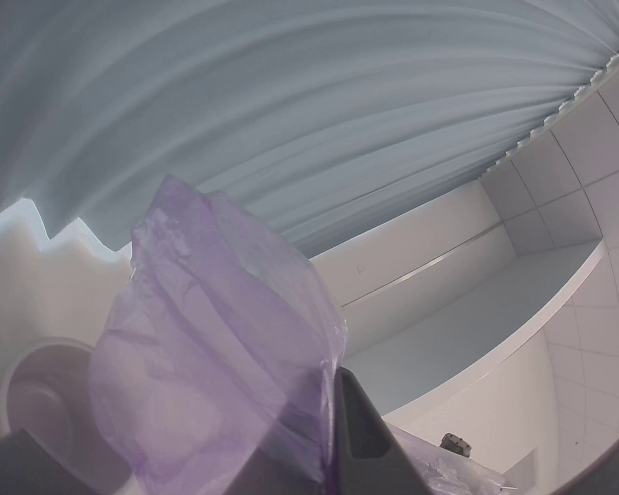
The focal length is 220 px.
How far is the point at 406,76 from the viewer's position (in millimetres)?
470

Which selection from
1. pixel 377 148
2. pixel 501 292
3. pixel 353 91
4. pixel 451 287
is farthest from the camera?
pixel 451 287

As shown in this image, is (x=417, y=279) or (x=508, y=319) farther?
(x=417, y=279)

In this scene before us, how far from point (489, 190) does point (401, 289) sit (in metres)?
1.562

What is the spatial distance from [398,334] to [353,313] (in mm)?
506

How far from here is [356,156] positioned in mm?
783

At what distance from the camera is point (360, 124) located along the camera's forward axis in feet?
1.987

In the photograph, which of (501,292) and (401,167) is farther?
(501,292)

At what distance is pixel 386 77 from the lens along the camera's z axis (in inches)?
18.42

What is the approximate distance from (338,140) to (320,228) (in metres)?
0.691

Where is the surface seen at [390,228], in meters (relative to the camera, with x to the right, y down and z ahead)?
(0.822, -0.201, 2.161)

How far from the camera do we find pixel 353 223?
5.469ft

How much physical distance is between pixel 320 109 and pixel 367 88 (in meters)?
0.137

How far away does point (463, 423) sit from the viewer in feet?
2.880

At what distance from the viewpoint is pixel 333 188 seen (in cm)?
98.4

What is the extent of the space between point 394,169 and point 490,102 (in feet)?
1.787

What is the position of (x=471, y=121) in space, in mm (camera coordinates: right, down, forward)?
(731, -592, 784)

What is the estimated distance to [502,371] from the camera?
89.4 cm

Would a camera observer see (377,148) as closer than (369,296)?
Yes

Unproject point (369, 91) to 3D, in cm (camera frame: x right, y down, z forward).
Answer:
(15.4, -41.6, 50.4)

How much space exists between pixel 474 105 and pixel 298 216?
928mm

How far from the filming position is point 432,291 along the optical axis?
205.0cm

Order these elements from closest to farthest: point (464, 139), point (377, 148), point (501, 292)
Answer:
point (377, 148) → point (464, 139) → point (501, 292)
